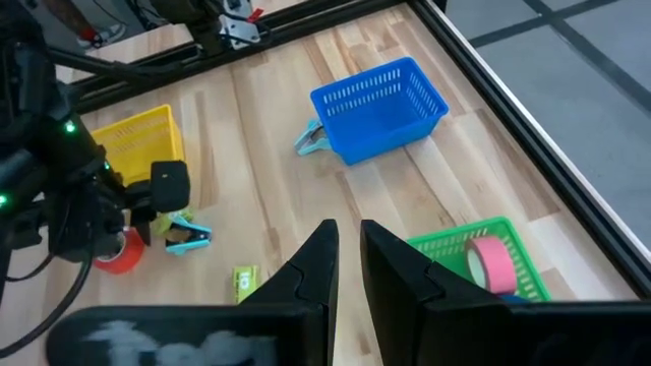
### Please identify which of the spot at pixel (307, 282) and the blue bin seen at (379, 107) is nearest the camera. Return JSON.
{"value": "spot at pixel (307, 282)"}

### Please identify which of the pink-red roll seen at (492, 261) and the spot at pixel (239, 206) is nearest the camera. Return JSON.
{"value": "pink-red roll seen at (492, 261)"}

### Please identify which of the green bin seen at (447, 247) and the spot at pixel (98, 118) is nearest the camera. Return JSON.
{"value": "green bin seen at (447, 247)"}

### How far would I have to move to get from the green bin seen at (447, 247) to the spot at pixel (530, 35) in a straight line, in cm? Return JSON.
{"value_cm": 188.3}

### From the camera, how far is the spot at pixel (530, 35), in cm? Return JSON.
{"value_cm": 173.5}

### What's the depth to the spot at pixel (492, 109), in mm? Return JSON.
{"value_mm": 471}

